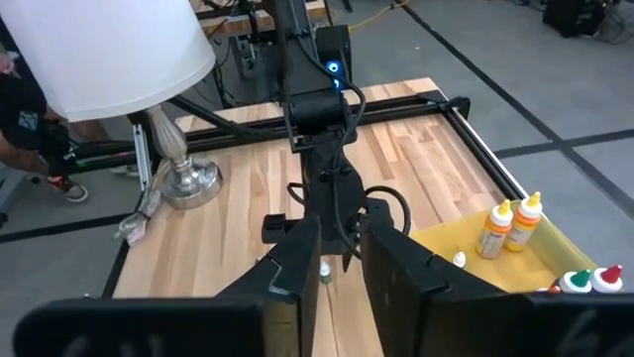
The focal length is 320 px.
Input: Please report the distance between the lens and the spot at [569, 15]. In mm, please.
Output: 2934 millimeters.
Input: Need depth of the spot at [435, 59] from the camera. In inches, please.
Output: 113.3 inches.
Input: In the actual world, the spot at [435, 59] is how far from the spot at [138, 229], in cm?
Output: 291.8 centimeters.
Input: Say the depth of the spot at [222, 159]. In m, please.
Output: 0.784 meters.
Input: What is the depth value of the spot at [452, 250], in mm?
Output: 537 millimeters.
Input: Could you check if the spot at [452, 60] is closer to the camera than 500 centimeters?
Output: Yep.
